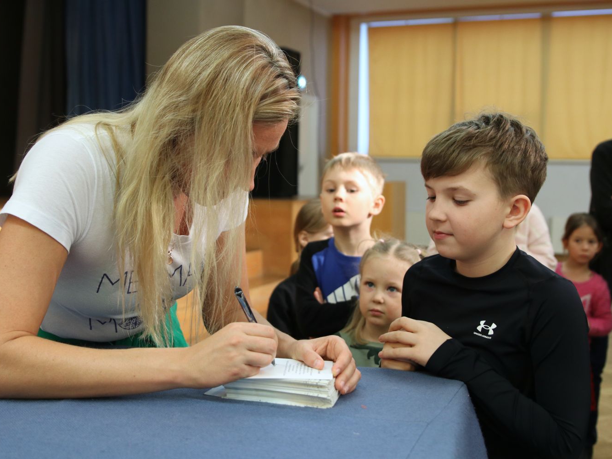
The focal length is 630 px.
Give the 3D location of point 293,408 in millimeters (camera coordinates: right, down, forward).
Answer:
(-19, 261, 924)

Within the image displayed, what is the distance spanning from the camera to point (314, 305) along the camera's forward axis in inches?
83.2

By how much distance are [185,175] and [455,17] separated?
21.0ft

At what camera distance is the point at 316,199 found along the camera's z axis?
9.92ft

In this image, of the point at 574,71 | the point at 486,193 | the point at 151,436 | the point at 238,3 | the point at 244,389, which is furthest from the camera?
the point at 574,71

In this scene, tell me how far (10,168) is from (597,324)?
19.4 ft

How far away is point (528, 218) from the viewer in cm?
251

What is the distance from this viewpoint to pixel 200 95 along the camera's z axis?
106 cm

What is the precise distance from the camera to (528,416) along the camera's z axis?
1.02m

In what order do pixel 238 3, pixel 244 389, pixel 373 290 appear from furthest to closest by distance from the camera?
pixel 238 3 → pixel 373 290 → pixel 244 389

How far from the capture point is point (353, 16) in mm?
7199

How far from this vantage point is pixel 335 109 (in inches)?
292

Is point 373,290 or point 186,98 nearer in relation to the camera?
point 186,98

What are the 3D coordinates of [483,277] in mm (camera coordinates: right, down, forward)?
(325, 87, 1164)

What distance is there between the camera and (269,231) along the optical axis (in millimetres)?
4995

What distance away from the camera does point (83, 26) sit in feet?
17.6

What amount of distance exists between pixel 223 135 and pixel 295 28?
19.0 ft

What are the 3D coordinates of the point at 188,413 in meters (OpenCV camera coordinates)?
(-0.17, 0.26, 0.89)

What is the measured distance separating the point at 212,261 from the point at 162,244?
0.17 metres

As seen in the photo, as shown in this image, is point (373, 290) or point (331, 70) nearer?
point (373, 290)

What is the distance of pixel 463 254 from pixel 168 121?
568 millimetres

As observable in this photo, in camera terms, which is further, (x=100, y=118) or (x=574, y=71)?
(x=574, y=71)

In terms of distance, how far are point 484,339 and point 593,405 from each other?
170 centimetres
